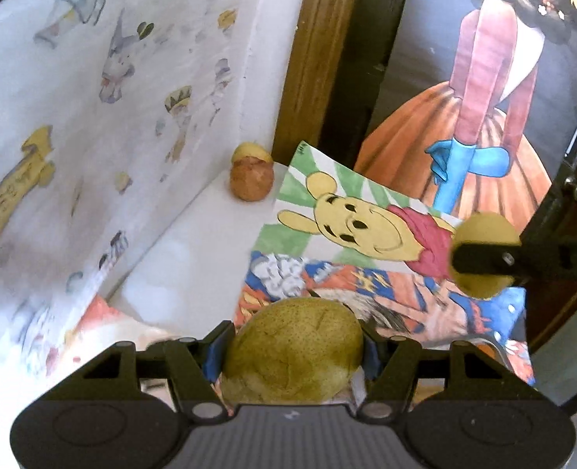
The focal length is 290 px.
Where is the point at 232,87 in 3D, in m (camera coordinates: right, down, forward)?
(-0.084, -0.221, 0.389)

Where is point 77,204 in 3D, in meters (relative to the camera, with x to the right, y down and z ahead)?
(-0.129, -0.021, 0.142)

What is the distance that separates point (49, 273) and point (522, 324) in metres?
0.482

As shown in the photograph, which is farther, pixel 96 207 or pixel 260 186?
pixel 260 186

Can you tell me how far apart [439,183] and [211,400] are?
0.767 meters

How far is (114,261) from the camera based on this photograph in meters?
0.197

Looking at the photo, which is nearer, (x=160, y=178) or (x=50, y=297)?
(x=50, y=297)

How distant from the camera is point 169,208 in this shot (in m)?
0.320

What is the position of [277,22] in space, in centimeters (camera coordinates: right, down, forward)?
(-1.8, -33.5, 36.4)

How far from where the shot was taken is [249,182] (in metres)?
0.385

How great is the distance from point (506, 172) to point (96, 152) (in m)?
0.855

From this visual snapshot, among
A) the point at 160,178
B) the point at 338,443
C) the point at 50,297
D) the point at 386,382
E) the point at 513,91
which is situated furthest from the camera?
the point at 513,91

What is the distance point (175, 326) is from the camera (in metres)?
0.230

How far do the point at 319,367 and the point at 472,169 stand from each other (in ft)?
2.441

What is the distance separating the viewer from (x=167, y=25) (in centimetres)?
16.7

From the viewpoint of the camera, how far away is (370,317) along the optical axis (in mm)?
283

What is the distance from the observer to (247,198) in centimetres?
40.2

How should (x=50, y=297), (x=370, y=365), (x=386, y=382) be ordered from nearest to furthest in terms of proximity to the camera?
1. (x=386, y=382)
2. (x=370, y=365)
3. (x=50, y=297)

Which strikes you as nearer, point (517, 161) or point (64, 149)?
point (64, 149)

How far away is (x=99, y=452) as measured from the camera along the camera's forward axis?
35 mm

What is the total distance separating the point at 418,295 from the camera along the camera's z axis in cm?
30.1

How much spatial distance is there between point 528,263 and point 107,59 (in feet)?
0.957

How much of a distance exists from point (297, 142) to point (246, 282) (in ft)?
0.948
